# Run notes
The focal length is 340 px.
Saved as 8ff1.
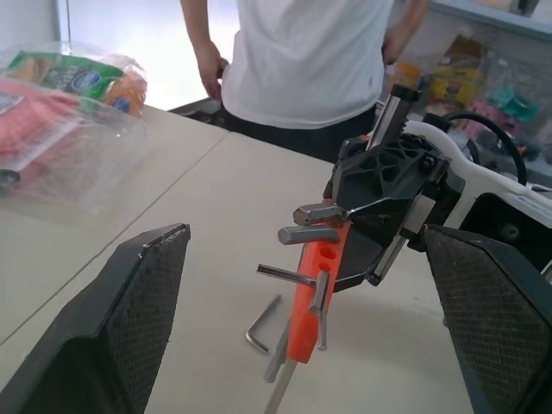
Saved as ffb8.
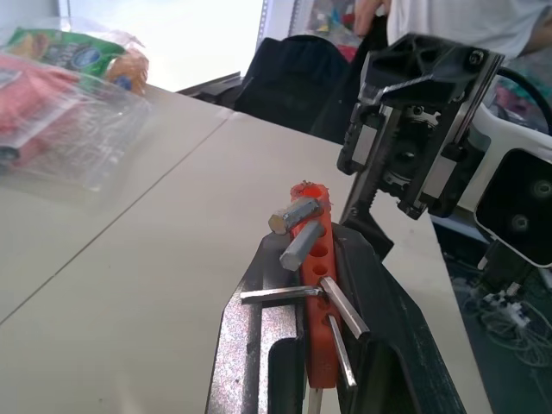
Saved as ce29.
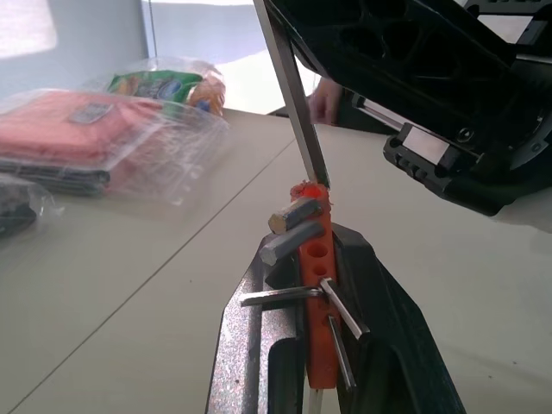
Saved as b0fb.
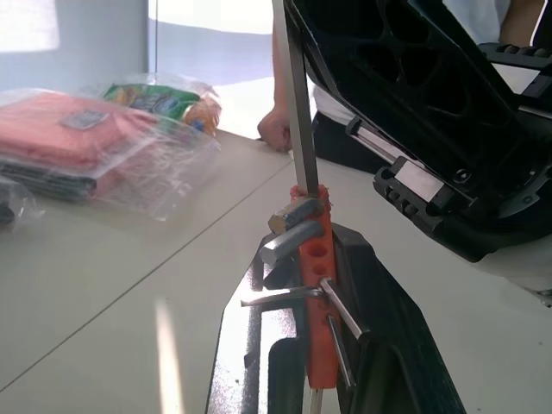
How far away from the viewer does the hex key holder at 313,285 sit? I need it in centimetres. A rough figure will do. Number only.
7
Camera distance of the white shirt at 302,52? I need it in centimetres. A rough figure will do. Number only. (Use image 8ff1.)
69
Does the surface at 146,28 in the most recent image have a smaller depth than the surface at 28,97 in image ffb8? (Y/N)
N.
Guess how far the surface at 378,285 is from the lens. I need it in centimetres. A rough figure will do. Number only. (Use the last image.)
7
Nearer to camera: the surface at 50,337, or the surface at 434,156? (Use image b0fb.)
surface at 434,156
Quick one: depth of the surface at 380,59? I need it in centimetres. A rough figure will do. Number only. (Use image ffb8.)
15
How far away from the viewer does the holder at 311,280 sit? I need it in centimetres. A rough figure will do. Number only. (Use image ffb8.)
7
